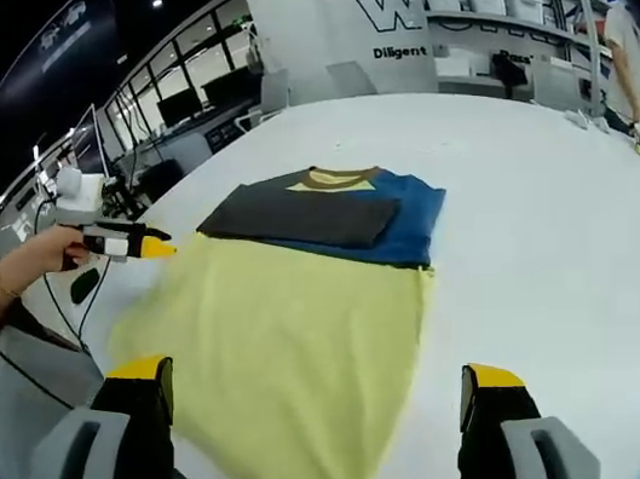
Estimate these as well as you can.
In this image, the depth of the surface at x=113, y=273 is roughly 0.386 meters.
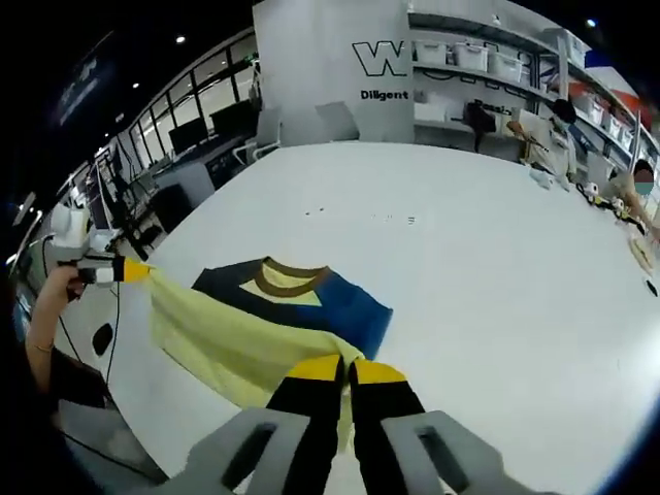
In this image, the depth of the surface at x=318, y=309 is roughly 0.293 meters.
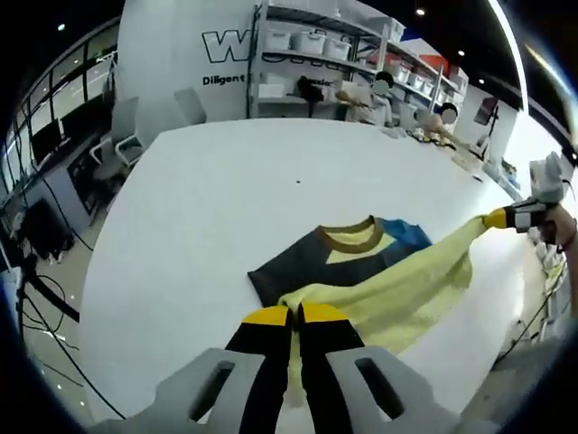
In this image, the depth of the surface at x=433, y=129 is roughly 1.173 meters.
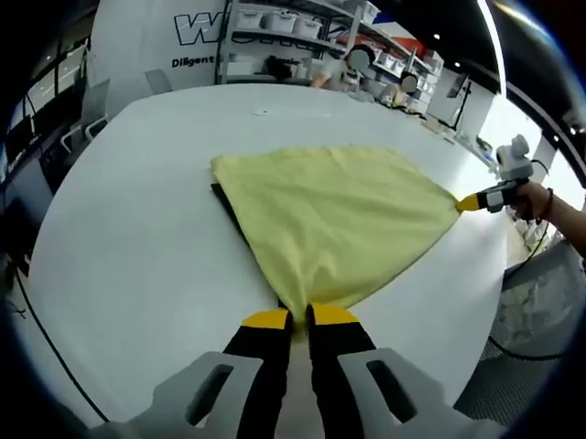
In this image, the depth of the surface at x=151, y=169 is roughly 0.201 meters.
